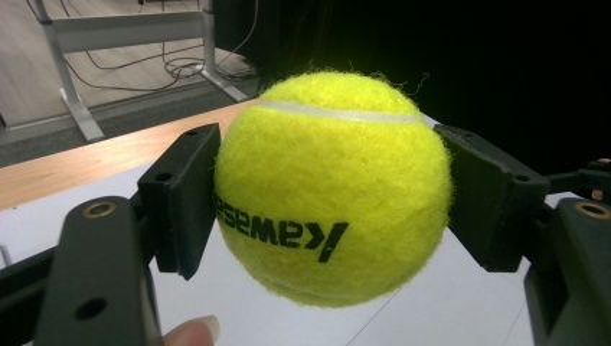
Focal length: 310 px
How much distance separates the camera from pixel (97, 28)? Report lengths in feet. No need to be exact. Just the number. 5
What's the extra depth of pixel (211, 87) beyond pixel (287, 329)? Report lengths in feet. No need to be exact. Just the number. 6
Determine whether pixel (98, 71) is positioned farther from the camera than pixel (345, 203). Yes.
